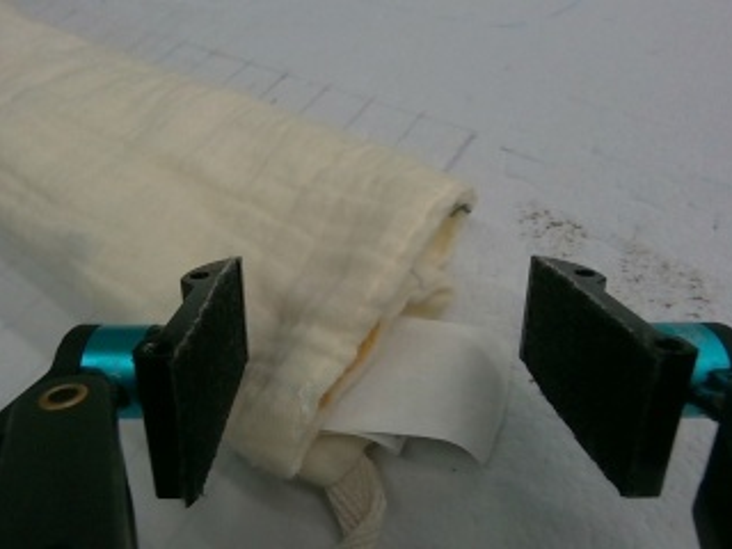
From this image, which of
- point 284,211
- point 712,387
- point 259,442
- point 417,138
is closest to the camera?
point 712,387

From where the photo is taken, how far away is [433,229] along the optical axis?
114 mm

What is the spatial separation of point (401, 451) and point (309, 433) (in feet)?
0.067

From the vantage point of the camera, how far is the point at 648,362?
66 mm

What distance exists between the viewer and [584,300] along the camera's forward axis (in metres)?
0.079

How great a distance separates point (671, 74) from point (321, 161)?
12.6 cm

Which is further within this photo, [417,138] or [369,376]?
[417,138]

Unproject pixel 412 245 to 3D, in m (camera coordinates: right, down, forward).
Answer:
(0.010, -0.006, 0.111)

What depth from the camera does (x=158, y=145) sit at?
13.1cm

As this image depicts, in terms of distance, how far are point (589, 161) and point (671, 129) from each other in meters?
0.029

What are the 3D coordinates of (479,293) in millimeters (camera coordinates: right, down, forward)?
(28, 5, 127)

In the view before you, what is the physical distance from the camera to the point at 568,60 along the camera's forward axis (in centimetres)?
18.0

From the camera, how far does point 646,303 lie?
0.122m

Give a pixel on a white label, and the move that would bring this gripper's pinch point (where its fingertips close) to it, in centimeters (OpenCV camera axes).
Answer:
[433,396], offset (1.3, 1.9, -0.7)

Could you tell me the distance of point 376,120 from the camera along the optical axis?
0.169m

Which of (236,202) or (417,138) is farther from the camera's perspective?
(417,138)

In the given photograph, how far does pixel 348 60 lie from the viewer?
0.191 metres
